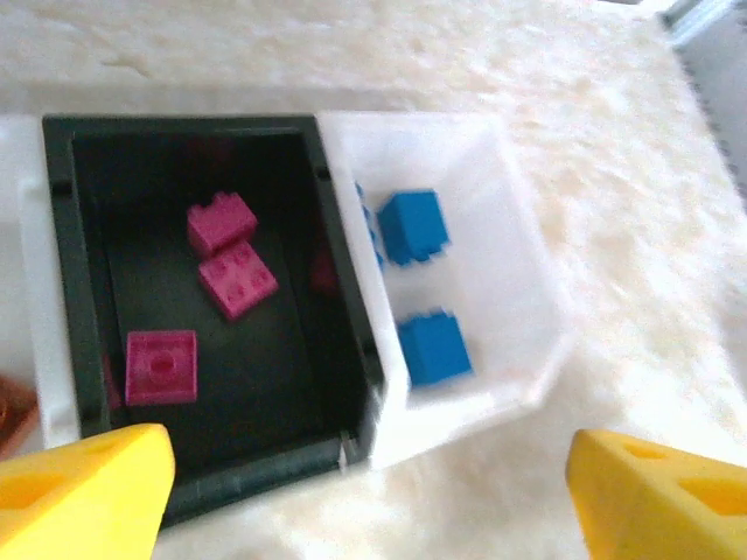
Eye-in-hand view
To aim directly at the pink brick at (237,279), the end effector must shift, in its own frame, down.
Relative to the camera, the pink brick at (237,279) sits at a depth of 0.25 m.
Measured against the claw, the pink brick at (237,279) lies left.
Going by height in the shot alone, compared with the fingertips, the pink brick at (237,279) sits higher.
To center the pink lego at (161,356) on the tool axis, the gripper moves 0.10 m to the left and 0.06 m down.
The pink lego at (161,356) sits 0.17 m from the gripper's fingertips.
